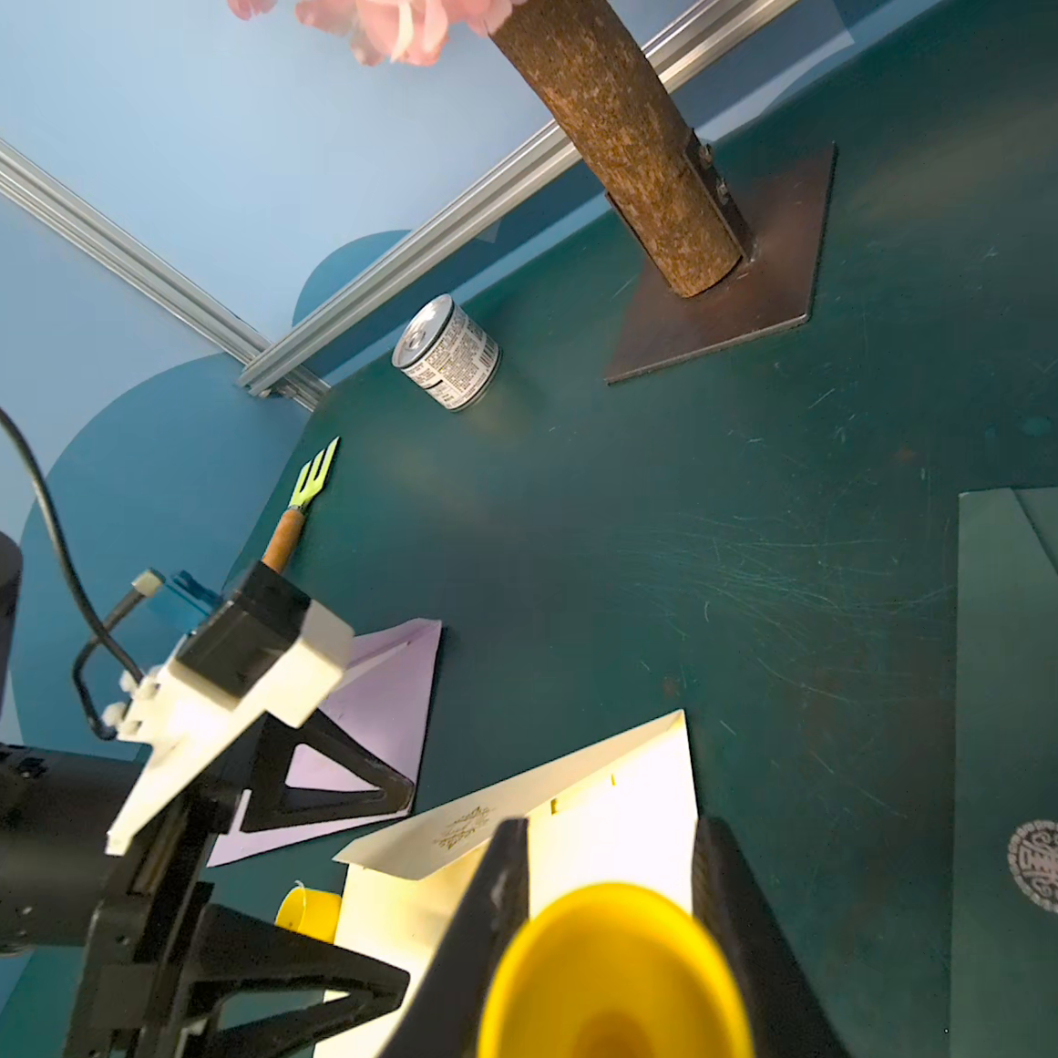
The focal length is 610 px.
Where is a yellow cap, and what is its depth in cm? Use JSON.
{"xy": [576, 1042], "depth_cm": 7.1}
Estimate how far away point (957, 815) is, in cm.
18.4
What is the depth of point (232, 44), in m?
0.57
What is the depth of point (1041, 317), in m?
0.25
